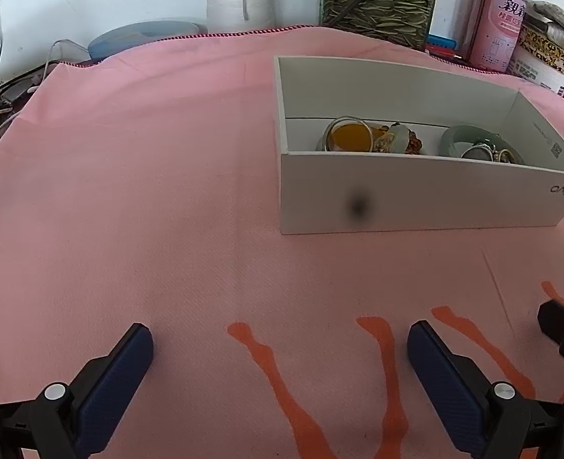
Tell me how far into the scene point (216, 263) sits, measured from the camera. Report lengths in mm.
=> roughly 134 mm
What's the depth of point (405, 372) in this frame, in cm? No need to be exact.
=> roughly 10 cm
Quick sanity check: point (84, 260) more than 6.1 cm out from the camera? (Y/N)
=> Y
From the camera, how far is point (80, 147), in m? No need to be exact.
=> roughly 0.19 m
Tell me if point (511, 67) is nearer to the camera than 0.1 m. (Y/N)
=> N
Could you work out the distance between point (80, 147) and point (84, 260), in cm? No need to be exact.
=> roughly 11 cm
